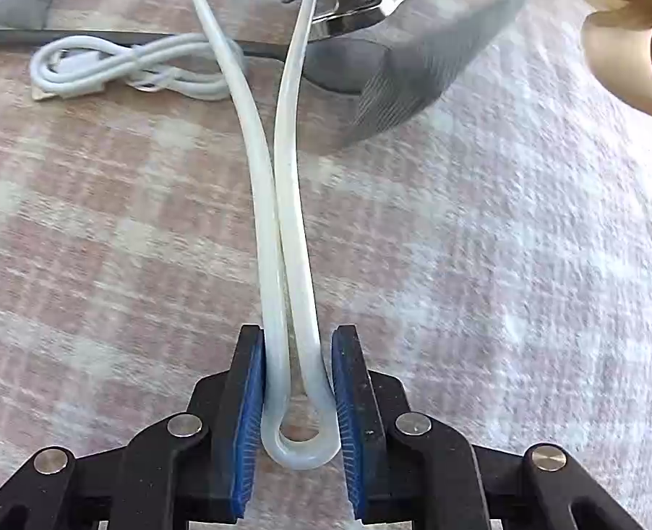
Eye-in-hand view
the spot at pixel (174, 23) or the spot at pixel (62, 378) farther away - The spot at pixel (174, 23).
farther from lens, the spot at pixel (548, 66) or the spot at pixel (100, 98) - The spot at pixel (548, 66).
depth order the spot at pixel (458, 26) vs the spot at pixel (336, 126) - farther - The spot at pixel (458, 26).
